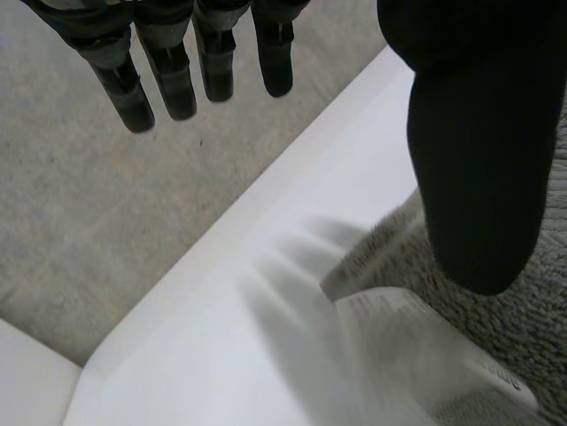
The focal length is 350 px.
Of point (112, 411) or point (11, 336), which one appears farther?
point (11, 336)

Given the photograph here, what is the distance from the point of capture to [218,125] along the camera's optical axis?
52.7 cm

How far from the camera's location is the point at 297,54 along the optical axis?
554 mm

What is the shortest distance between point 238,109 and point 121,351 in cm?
37.0

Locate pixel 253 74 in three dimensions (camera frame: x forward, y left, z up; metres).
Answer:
(0.534, 0.047, 0.218)

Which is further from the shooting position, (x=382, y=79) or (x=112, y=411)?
(x=382, y=79)

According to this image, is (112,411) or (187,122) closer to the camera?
(112,411)

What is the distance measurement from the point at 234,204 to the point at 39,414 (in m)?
0.34

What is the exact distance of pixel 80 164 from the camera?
47.1 cm

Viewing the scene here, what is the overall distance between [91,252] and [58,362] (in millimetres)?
151

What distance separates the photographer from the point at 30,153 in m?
0.45

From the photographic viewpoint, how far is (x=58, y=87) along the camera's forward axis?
45.0 cm

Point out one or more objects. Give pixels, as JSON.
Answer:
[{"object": "towel", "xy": [497, 311]}, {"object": "white label", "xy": [417, 337]}]

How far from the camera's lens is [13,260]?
0.46 m

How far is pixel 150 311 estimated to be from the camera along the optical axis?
45.8 cm

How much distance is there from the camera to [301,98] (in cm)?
56.6

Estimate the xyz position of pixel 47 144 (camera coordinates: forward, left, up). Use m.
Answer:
(0.455, 0.313, 0.095)

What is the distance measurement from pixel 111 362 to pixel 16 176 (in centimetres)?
26.9
